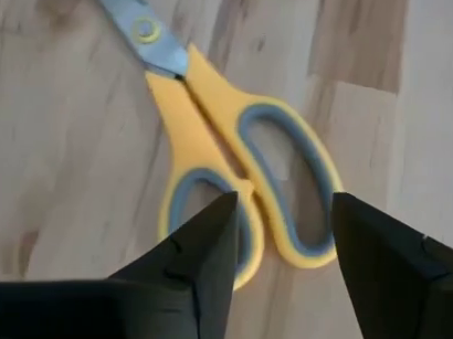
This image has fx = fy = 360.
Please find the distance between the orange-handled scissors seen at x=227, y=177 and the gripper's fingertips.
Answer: 3.5 centimetres
